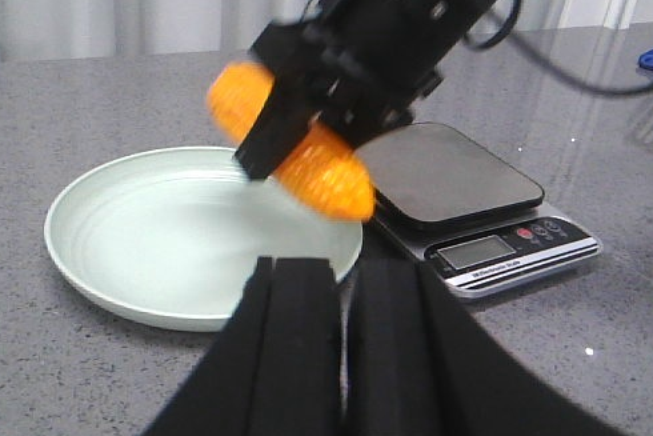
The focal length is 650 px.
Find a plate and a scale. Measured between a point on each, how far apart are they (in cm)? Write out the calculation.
Plate: at (159, 234), depth ≈ 43.8 cm
Scale: at (459, 210), depth ≈ 46.1 cm
Difference in the image plane ≈ 20.5 cm
Depth difference = 46.1 - 43.8 = 2.3 cm
Total distance = √(difference in the image plane² + depth difference²) = √(20.5² + 2.3²) = 20.6 cm
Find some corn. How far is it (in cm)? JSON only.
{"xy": [323, 171], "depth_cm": 36.7}
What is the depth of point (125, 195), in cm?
46.8
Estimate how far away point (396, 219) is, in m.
0.461
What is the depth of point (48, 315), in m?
0.364
